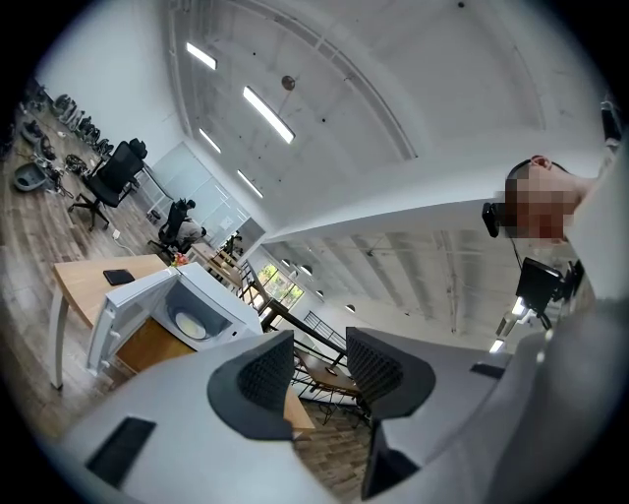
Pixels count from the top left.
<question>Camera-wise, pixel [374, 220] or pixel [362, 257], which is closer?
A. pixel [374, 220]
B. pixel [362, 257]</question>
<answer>A. pixel [374, 220]</answer>
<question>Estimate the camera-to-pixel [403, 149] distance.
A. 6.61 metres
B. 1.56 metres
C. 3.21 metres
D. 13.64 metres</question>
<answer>B. 1.56 metres</answer>
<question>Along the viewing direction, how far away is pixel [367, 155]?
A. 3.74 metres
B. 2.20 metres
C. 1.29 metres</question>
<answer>B. 2.20 metres</answer>
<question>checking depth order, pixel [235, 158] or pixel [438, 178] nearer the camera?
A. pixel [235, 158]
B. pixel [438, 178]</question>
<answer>B. pixel [438, 178]</answer>
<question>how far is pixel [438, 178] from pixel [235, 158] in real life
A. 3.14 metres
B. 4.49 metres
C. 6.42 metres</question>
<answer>C. 6.42 metres</answer>
